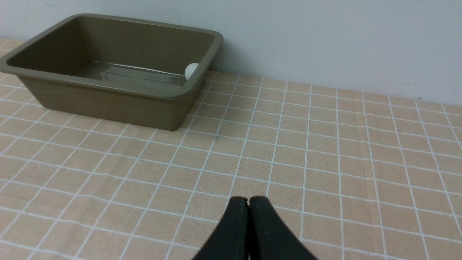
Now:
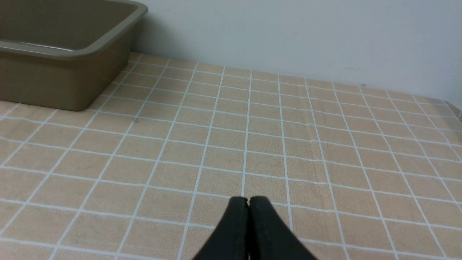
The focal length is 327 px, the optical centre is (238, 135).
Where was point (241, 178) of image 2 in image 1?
[301, 193]
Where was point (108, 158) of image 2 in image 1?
[199, 173]
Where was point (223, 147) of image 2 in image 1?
[287, 164]
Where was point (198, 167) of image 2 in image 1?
[267, 182]
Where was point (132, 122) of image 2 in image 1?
[213, 140]
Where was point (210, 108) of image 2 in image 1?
[275, 126]
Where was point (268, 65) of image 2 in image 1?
[327, 80]
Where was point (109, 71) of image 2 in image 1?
[194, 95]
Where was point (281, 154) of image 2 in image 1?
[336, 172]
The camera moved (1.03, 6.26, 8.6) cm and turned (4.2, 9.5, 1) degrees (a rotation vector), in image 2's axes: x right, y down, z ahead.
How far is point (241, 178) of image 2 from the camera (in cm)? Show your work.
In image 1: (301, 193)
Lens distortion: small
Corrected for the turn = (301, 193) rotated by (-4.2, -9.5, -1) degrees = (248, 216)
Shift in y = 216 - 178 = 38 px
Pixels from centre = 216 - 135 = 81 px
Depth = (focal length · move down - pixels from centre · move ahead) / shift = (327 · 6.26 - 81 · 8.6) / 38 = (2047.02 - 696.6) / 38 = 1350.42 / 38 = 35.5 cm
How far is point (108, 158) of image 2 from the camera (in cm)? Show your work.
In image 1: (199, 173)
Lens distortion: small
Corrected for the turn = (199, 173) rotated by (-4.2, -9.5, -1) degrees = (142, 201)
Shift in y = 201 - 158 = 43 px
Pixels from centre = 201 - 135 = 66 px
Depth = (focal length · move down - pixels from centre · move ahead) / shift = (327 · 6.26 - 66 · 8.6) / 43 = (2047.02 - 567.6) / 43 = 1479.42 / 43 = 34.4 cm
